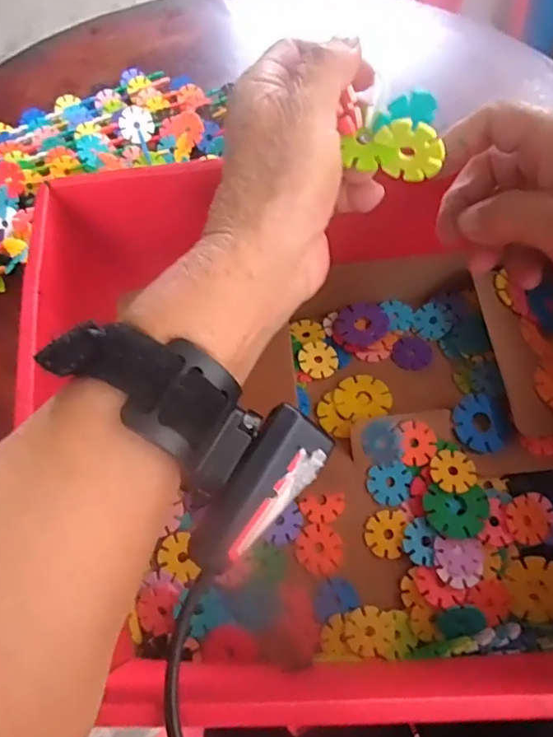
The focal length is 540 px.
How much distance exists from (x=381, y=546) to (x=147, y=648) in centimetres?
16.4

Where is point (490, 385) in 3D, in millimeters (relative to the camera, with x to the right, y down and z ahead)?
(164, 13, 407)

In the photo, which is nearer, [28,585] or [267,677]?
[28,585]

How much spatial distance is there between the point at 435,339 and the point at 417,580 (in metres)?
0.187

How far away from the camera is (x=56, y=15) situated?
158.1cm

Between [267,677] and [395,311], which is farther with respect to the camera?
[395,311]

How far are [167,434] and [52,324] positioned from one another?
0.472 feet

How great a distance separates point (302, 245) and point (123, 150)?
1.457 ft

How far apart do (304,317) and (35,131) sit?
37.2cm

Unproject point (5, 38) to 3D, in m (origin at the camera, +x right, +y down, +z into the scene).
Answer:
(-0.734, -0.894, 1.509)

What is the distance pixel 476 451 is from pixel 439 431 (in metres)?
0.029

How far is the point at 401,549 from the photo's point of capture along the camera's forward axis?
1.187ft

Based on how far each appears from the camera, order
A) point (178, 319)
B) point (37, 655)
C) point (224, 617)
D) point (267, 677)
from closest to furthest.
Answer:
point (37, 655)
point (178, 319)
point (267, 677)
point (224, 617)

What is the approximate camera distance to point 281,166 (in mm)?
197

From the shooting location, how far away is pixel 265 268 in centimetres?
19.8

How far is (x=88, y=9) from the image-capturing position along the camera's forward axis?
1.583m

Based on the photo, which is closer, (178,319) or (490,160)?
(178,319)

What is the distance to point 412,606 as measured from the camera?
351mm

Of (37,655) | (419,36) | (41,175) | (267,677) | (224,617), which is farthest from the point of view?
(419,36)

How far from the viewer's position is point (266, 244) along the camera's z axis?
0.196 m

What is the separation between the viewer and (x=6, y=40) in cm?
150.9

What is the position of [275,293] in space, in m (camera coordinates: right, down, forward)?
(0.000, -0.028, 0.206)

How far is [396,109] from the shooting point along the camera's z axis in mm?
231
